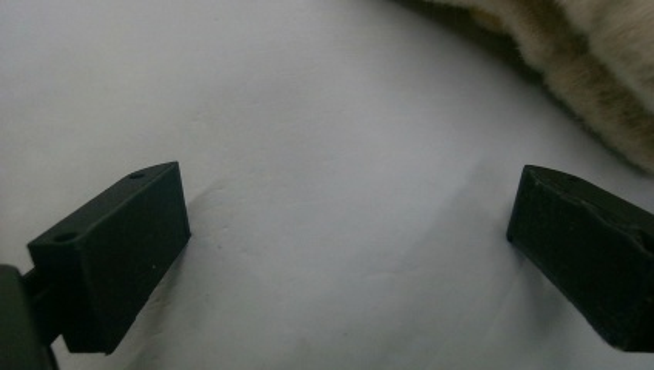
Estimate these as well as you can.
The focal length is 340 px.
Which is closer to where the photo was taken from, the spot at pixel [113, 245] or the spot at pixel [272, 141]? The spot at pixel [113, 245]
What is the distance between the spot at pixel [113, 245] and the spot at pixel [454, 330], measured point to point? 3.3 in
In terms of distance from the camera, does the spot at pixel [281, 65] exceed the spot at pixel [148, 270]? Yes
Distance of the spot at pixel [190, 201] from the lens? 4.0 in
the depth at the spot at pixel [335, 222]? 3.9 in
